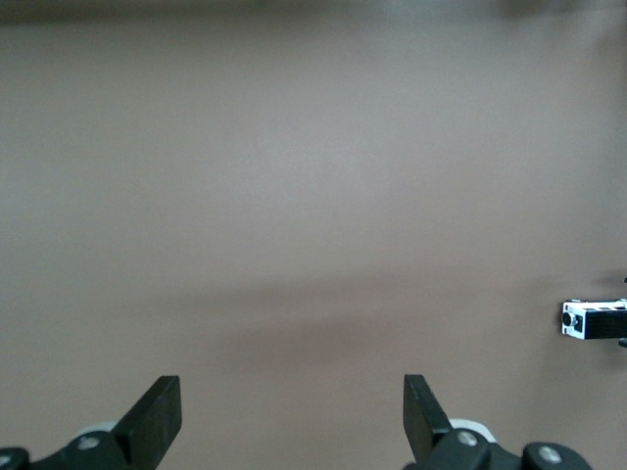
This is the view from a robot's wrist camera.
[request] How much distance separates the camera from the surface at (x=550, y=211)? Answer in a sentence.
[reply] I'd estimate 58.1cm.
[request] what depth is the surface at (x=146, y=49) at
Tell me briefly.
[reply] Close to 54.2cm.
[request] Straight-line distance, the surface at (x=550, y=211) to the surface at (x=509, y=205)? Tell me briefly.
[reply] Close to 6.5cm.
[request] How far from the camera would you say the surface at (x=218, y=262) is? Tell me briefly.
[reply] 56.4cm, roughly.
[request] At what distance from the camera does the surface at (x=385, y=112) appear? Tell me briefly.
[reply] Somewhere near 56.2cm.
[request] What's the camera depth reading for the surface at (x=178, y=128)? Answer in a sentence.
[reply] It's about 55.1cm away.
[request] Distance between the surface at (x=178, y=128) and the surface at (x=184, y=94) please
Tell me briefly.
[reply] Roughly 5.0cm in a straight line.
